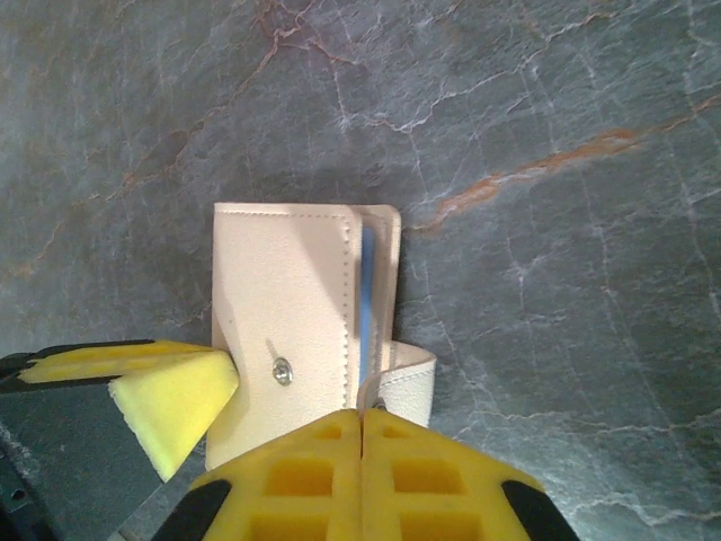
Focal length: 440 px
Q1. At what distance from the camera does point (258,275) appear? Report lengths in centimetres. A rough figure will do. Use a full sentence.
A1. Point (258,275) has a depth from the camera of 14 centimetres.

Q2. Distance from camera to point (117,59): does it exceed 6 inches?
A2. yep

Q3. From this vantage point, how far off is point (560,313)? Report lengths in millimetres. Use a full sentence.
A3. Relative to the camera, point (560,313) sits at a depth of 110 millimetres.

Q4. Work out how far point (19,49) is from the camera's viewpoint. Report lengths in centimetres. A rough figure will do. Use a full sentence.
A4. From where the picture was taken, point (19,49) is about 34 centimetres away.

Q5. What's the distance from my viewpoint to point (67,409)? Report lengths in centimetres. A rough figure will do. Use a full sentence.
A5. Point (67,409) appears at a camera distance of 12 centimetres.

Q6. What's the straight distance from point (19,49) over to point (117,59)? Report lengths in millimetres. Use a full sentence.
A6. The distance separating point (19,49) and point (117,59) is roughly 169 millimetres.

